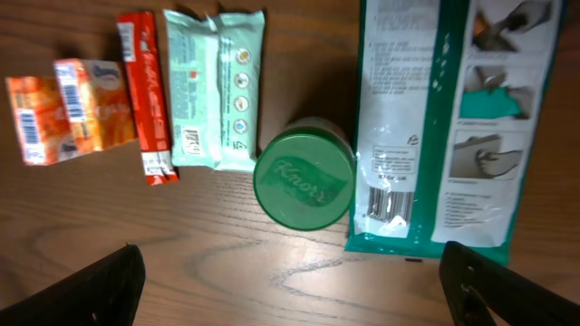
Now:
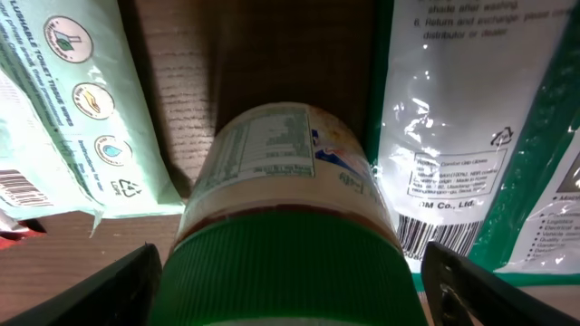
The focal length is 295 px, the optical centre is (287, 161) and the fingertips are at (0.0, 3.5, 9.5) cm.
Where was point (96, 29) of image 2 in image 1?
[252, 77]
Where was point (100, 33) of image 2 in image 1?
[253, 79]
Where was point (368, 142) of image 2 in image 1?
[353, 140]
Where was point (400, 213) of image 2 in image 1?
[370, 185]
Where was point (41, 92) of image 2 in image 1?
[222, 98]
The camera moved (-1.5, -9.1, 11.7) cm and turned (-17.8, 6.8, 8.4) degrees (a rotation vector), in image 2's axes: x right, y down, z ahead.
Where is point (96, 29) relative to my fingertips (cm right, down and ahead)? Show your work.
Same point in image 1: (252, 77)
Lens distortion: small
Without the rotation = (252, 77) rotated by (17.8, -6.8, -8.4) degrees = (186, -29)
Parallax in x = 186 - 96 = 90 px
Pixels from centre = 186 - 287 = -101 px
Depth = (focal length * move right - pixels from centre * move ahead) / parallax = (295 * (-1.5) - (-101) * 11.7) / 90 = (-442.5 - (-1181.7)) / 90 = 739.2 / 90 = 8.2 cm
Right of the camera = (x - centre x) * depth / focal length = (96 - 287) * 8.2 / 295 = -5.3 cm
Down from the camera = (y - centre y) * depth / focal length = (29 - 161) * 8.2 / 295 = -3.7 cm
From the fingertips = (right, down, depth) - fingertips = (-5.3, -3.7, 8.2) - (0.0, 3.5, 9.5) = (-5.3, -7.2, -1.3) cm
If I closed now, would that point be between the fingertips? no
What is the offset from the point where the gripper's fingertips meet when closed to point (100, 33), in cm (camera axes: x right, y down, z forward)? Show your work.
Same point in image 1: (253, 79)
Lens distortion: small
Without the rotation = (253, 79) rotated by (17.8, -6.8, -8.4) degrees = (187, -26)
Parallax in x = 187 - 100 = 87 px
Pixels from centre = 187 - 287 = -100 px
Depth = (focal length * move right - pixels from centre * move ahead) / parallax = (295 * (-1.5) - (-100) * 11.7) / 87 = (-442.5 - (-1170)) / 87 = 727.5 / 87 = 8.4 cm
Right of the camera = (x - centre x) * depth / focal length = (100 - 287) * 8.4 / 295 = -5.3 cm
Down from the camera = (y - centre y) * depth / focal length = (33 - 161) * 8.4 / 295 = -3.6 cm
From the fingertips = (right, down, depth) - fingertips = (-5.3, -3.6, 8.4) - (0.0, 3.5, 9.5) = (-5.3, -7.1, -1.1) cm
If I closed now, would that point be between the fingertips? no
